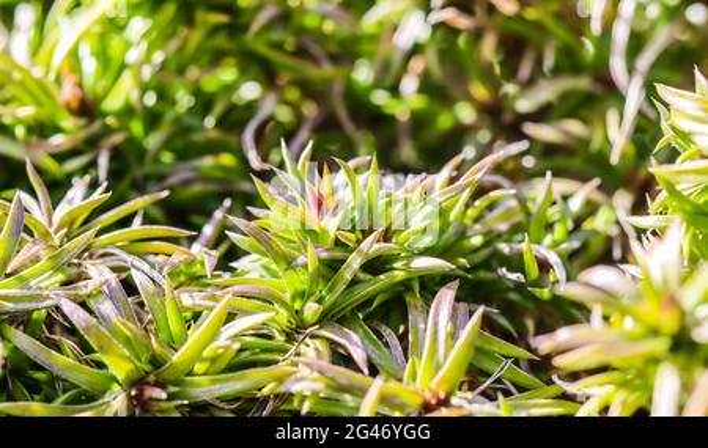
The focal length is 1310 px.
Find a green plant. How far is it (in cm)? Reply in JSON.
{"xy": [425, 370], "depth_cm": 13.2}
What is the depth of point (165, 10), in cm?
18.9
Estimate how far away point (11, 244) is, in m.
0.142
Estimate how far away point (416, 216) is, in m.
0.148
